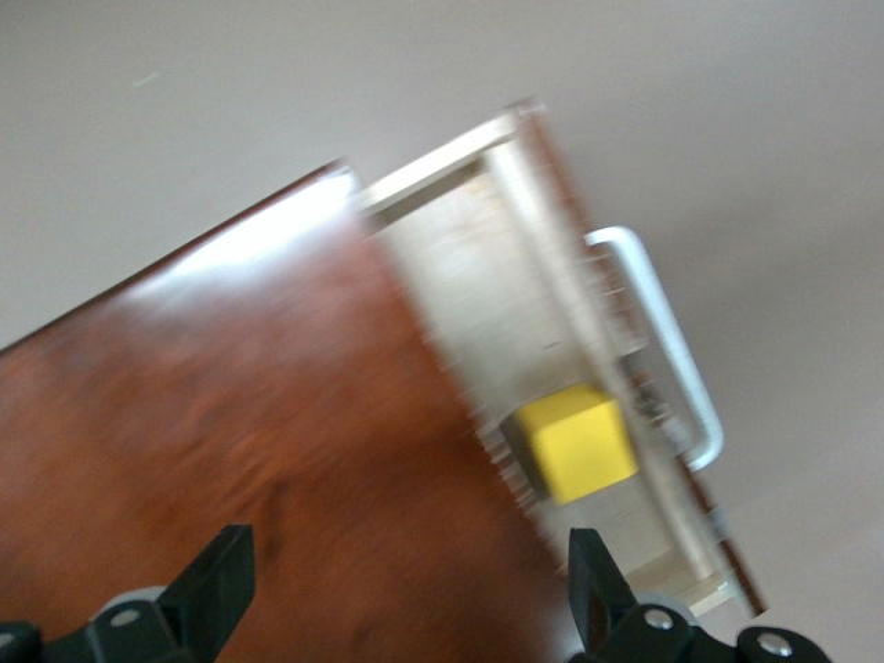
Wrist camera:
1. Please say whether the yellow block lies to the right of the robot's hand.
yes
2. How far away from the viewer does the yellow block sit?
about 30.2 cm
